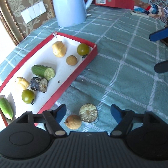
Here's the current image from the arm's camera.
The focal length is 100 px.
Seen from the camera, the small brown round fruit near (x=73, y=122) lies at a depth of 0.163 m.
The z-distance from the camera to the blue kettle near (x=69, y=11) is 0.329 m.
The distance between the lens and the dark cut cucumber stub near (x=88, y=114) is 0.162 m.
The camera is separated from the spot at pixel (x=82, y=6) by 0.338 m.
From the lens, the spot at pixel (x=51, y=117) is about 0.087 m away.
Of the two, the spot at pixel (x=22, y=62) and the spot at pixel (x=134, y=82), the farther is the spot at pixel (x=22, y=62).
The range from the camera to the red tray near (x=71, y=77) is 0.208 m.
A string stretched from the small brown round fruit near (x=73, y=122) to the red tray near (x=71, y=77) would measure 0.095 m.
